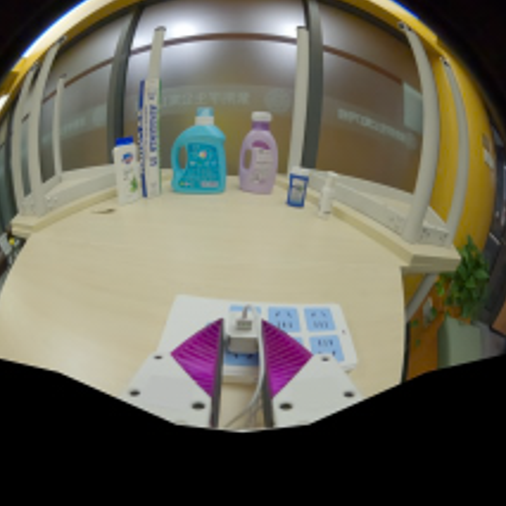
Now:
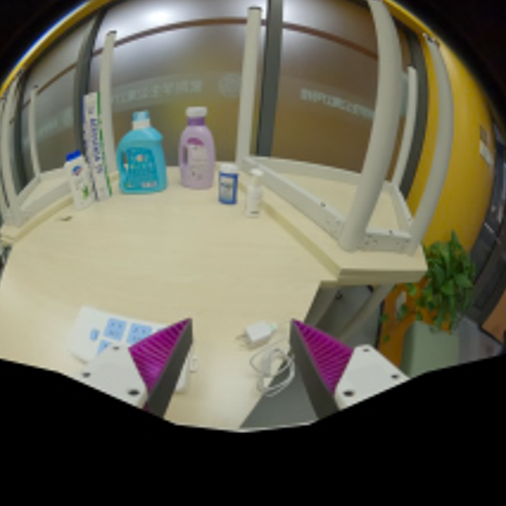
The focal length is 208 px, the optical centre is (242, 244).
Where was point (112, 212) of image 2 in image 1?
[171, 207]
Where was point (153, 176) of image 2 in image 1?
[215, 176]
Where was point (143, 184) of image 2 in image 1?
[203, 183]
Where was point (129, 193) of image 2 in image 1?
[183, 192]
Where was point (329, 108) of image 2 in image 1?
[362, 127]
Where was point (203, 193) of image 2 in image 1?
[265, 197]
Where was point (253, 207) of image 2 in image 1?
[326, 207]
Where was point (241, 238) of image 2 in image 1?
[324, 233]
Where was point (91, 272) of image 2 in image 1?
[164, 260]
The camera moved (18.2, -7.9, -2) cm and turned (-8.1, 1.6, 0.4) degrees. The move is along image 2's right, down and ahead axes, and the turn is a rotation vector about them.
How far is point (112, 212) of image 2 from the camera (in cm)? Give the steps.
Same point in image 1: (171, 207)
Lens distortion: too large to triangulate
Depth ≈ 53.9 cm
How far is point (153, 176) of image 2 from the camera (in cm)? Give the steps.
Same point in image 1: (215, 176)
Lens distortion: too large to triangulate
Depth ≈ 60.5 cm
